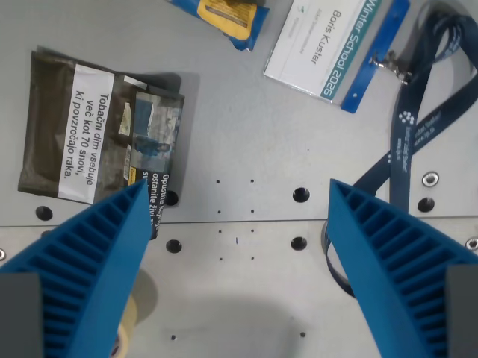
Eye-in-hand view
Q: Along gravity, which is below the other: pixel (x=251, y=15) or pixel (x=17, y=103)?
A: pixel (x=17, y=103)
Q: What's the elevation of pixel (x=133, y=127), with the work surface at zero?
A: ~2.0 cm
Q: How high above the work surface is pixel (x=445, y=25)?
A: ~1.7 cm
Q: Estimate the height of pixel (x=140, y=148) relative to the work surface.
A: ~3.0 cm
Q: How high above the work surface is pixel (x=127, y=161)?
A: ~1.5 cm
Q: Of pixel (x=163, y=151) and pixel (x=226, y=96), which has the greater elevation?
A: pixel (x=163, y=151)
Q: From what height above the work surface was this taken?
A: ~43.3 cm
